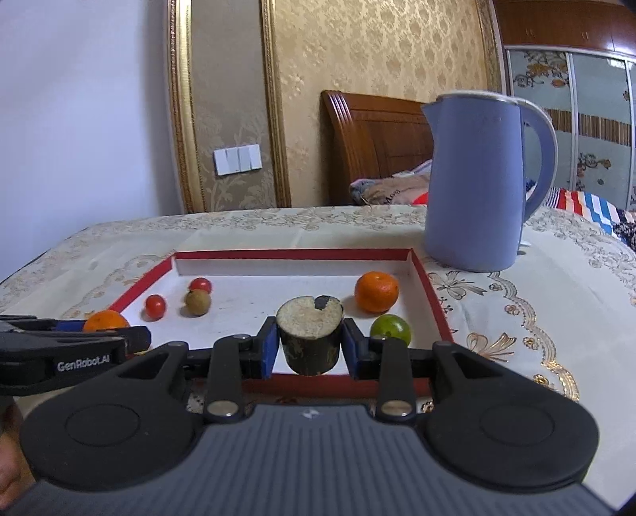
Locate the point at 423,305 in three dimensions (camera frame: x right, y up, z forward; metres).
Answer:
(0.112, -0.054, 0.274)

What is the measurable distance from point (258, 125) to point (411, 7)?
1.407m

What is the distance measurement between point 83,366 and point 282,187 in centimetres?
107.9

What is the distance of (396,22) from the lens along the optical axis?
1298mm

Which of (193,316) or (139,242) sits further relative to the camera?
(139,242)

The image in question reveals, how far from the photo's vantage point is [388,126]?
4.398 ft

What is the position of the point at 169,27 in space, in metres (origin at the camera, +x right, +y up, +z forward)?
(-0.471, 0.752, 0.695)

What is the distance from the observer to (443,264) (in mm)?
372

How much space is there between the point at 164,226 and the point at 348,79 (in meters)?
1.097

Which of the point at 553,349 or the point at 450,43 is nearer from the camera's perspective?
the point at 553,349

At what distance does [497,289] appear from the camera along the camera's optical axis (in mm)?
300

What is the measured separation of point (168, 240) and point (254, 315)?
338 millimetres

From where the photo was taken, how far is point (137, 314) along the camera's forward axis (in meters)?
0.298

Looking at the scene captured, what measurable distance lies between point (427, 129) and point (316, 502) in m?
1.801

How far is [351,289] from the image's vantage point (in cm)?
32.8

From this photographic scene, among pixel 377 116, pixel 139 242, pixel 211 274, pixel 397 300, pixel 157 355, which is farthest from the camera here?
pixel 377 116

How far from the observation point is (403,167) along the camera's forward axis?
1.404 m

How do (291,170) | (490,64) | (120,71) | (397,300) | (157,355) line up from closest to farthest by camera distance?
(157,355) < (397,300) < (120,71) < (291,170) < (490,64)

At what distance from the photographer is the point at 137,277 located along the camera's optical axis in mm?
405

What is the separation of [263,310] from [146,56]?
1030 millimetres

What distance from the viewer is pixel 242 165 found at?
3.358ft

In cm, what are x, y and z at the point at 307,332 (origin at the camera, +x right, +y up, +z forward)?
(-0.1, -3.5, 12.6)

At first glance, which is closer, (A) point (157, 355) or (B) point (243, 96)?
(A) point (157, 355)
